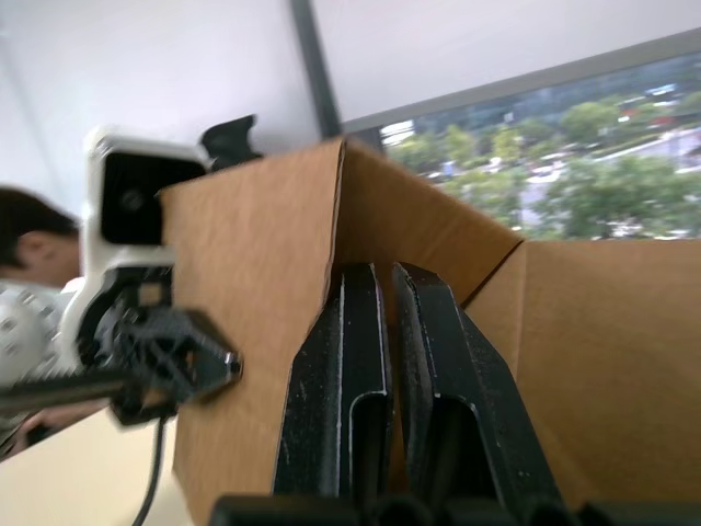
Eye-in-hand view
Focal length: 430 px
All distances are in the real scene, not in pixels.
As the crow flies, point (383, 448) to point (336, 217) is 0.043 meters.
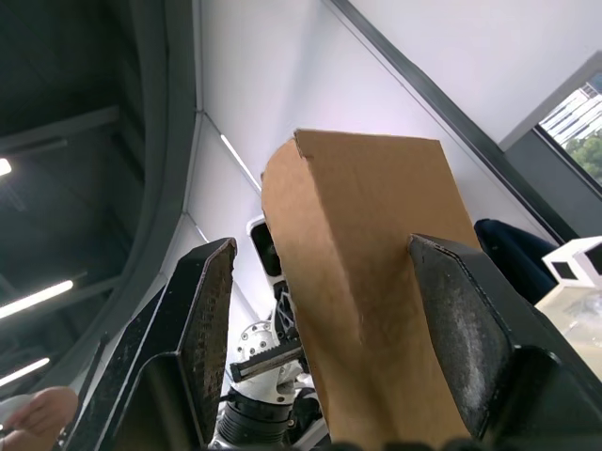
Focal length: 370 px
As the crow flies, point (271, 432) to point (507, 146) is 0.929 meters.
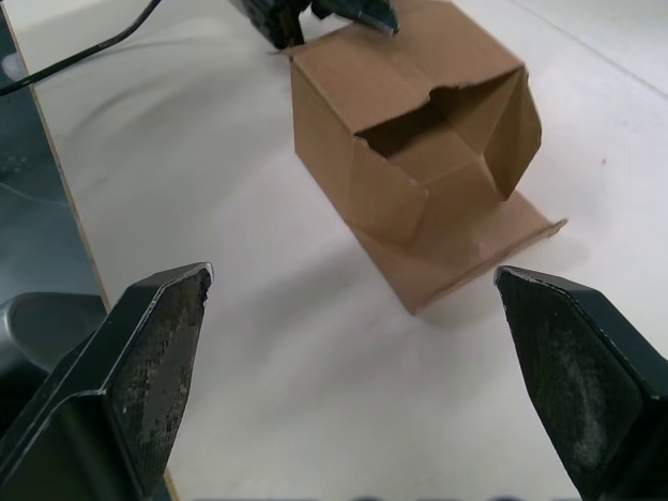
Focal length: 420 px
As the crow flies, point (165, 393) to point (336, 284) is 0.158 meters.
